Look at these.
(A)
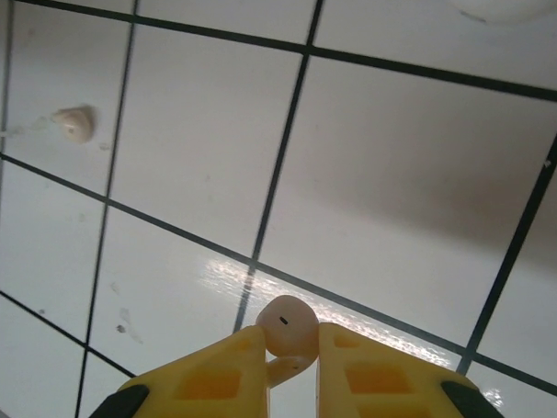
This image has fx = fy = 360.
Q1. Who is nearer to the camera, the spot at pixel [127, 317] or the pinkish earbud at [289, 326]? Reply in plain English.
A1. I'd say the pinkish earbud at [289, 326].

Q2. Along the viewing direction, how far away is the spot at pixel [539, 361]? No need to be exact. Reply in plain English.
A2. It's about 132 mm away.

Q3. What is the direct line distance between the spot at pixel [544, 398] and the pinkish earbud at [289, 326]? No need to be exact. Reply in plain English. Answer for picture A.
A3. Looks like 116 mm.

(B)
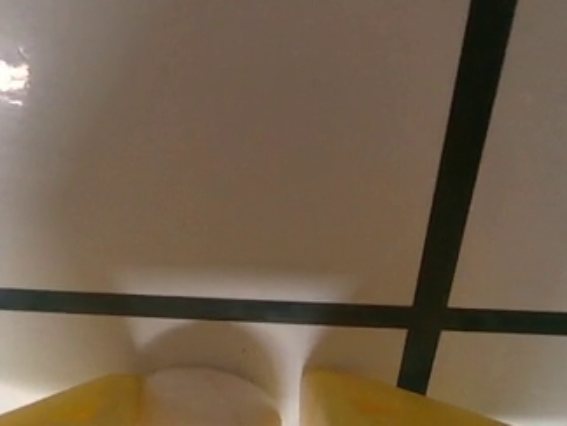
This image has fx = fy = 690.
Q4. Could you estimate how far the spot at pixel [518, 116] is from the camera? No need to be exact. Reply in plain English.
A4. About 67 mm.

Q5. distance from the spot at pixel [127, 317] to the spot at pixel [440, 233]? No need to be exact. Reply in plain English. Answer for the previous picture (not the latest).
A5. roughly 180 mm

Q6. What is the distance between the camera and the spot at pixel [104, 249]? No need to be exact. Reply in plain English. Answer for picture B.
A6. 78 mm from the camera.

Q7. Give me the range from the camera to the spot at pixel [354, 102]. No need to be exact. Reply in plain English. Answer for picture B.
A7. The camera is 66 mm from the spot at pixel [354, 102].

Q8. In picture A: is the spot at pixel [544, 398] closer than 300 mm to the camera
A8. yes

